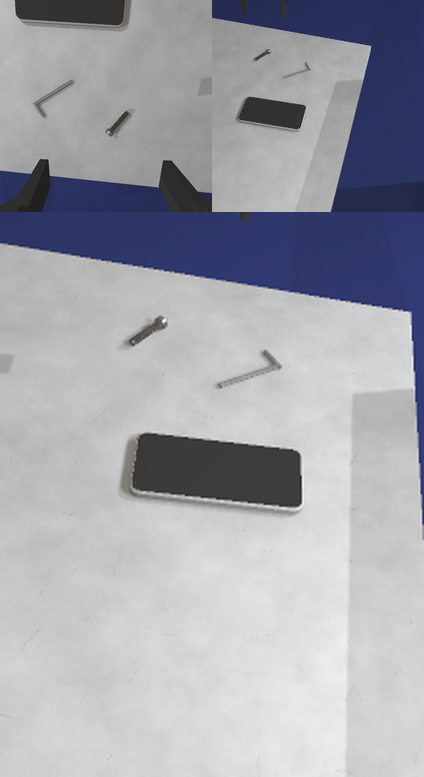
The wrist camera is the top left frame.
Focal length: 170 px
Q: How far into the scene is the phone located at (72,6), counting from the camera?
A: 21.4 cm.
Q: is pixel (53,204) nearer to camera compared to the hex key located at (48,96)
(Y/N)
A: N.
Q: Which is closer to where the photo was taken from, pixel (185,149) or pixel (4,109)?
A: Pixel (4,109).
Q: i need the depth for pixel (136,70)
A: 24.9 cm.
